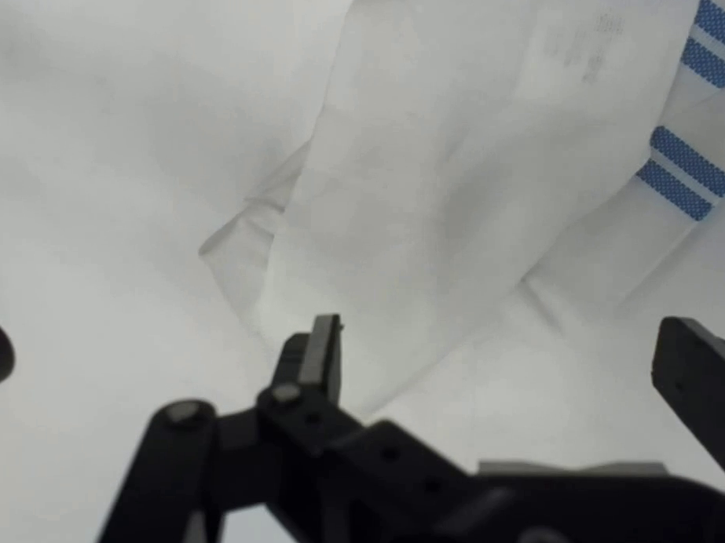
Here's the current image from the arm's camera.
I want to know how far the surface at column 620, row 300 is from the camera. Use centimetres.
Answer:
It's about 29.8 cm away.
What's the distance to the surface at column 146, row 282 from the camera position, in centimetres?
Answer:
Close to 37.9 cm.
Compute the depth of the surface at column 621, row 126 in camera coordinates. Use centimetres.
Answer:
Looks like 24.7 cm.
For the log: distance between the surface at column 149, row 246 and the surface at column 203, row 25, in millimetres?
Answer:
My estimate is 138 mm.
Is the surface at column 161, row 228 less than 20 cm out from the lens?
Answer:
no
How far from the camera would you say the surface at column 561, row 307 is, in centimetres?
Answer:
About 30.1 cm from the camera.
